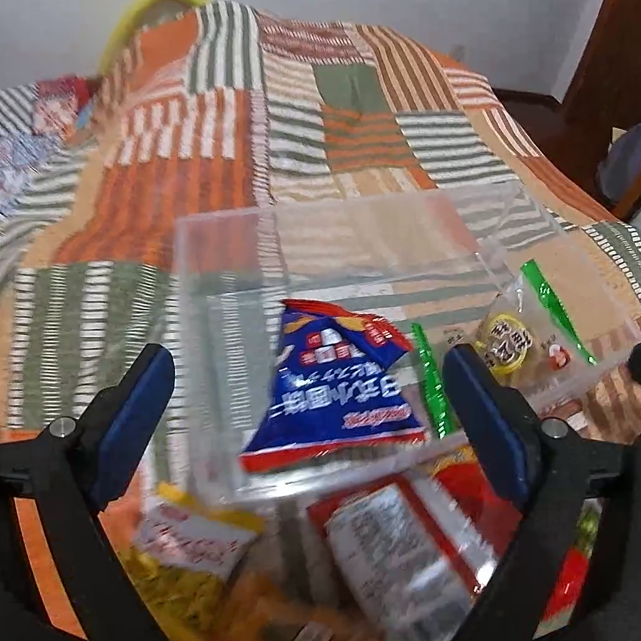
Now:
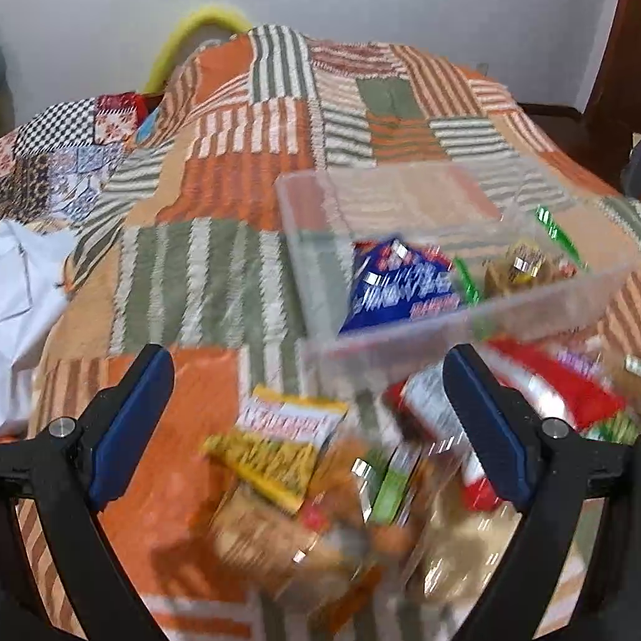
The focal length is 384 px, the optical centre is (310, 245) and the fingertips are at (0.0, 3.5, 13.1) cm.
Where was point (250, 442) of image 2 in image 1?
[148, 566]
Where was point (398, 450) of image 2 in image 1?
[306, 627]
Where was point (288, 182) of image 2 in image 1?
[194, 225]
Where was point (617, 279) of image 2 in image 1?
[617, 363]
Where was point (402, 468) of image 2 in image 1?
out of view
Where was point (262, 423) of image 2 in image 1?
[161, 543]
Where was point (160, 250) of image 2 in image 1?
[54, 302]
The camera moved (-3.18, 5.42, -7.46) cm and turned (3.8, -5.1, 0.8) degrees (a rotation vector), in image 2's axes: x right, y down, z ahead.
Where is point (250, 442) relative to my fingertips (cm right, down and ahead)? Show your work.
Match in image 1: (148, 566)
Lens distortion: too large to triangulate
Depth by eye ≈ 19.2 cm
Right of the camera ≈ -3.3 cm
Down from the camera ≈ 11.0 cm
From the fingertips = (right, down, depth) - fingertips = (-3.3, 11.0, 19.2) - (0.0, 3.5, 13.1) = (-3.3, 7.5, 6.1) cm
Would closing now pinch that exact spot? no
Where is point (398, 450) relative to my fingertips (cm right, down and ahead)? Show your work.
Match in image 1: (306, 627)
Lens distortion: too large to triangulate
Depth by eye ≈ 15.3 cm
Right of the camera ≈ 4.0 cm
Down from the camera ≈ 9.3 cm
From the fingertips = (right, down, depth) - fingertips = (4.0, 9.3, 15.3) - (0.0, 3.5, 13.1) = (4.0, 5.8, 2.2) cm
Would closing now pinch that exact spot? no
